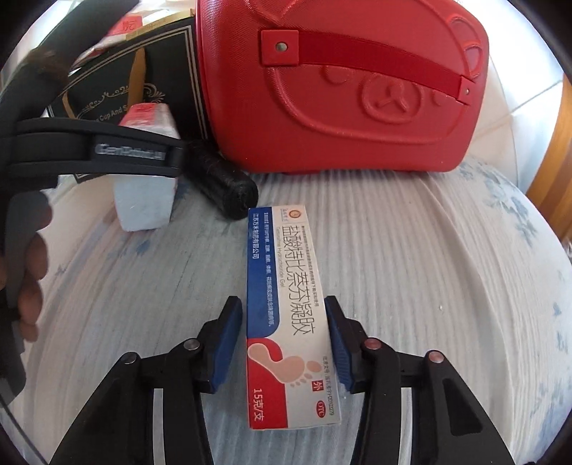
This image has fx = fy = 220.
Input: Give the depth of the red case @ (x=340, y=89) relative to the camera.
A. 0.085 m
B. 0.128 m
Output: B
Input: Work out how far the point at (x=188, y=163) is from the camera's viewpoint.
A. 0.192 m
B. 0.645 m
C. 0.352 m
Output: A
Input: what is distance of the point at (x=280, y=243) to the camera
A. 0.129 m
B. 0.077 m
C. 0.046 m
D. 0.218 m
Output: A
